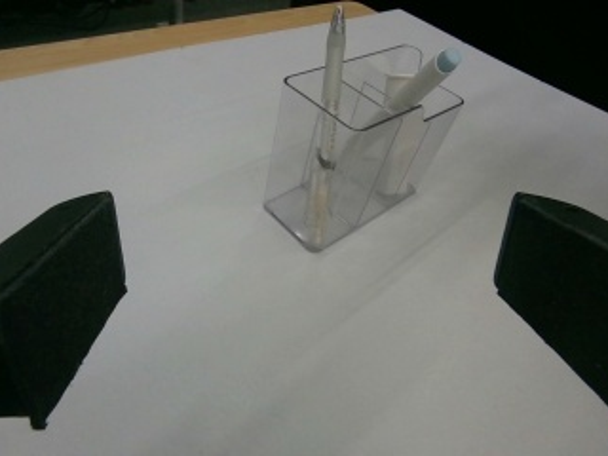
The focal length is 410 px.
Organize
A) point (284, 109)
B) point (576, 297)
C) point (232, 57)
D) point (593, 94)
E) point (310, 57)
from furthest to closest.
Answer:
point (593, 94) → point (310, 57) → point (232, 57) → point (284, 109) → point (576, 297)

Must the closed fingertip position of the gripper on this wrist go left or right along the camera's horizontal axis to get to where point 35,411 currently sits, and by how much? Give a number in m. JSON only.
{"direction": "left", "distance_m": 0.045}

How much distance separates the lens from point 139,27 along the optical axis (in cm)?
193.2

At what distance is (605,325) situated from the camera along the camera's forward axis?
72 mm

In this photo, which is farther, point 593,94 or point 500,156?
point 593,94

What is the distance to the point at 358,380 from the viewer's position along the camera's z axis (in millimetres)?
231

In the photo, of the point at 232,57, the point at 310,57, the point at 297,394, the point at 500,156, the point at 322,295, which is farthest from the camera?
the point at 310,57

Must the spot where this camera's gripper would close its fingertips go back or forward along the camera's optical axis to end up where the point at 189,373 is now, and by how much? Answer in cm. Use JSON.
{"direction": "forward", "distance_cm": 10.3}

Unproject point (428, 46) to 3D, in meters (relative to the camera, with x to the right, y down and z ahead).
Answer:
(0.175, -0.257, 0.594)

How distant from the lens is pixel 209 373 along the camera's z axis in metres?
0.22

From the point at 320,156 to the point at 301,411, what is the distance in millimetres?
140

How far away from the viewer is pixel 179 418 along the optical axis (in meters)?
0.20

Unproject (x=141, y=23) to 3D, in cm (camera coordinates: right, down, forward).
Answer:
(-79.9, -100.2, 197.0)

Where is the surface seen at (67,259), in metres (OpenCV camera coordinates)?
(-0.041, 0.005, 0.068)

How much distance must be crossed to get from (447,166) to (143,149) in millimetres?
274

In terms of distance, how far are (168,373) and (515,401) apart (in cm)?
19.5

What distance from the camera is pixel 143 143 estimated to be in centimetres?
33.5

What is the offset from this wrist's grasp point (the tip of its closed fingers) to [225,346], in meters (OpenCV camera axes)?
(-0.048, 0.065, 0.117)

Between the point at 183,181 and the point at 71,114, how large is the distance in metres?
0.13

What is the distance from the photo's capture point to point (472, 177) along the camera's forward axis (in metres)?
0.39

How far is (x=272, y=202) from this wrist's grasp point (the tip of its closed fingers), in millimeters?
190

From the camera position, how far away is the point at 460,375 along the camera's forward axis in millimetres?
246

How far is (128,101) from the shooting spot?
37.0 cm

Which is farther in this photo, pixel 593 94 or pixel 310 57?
pixel 593 94

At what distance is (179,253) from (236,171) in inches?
3.72

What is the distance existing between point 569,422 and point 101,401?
0.25 metres
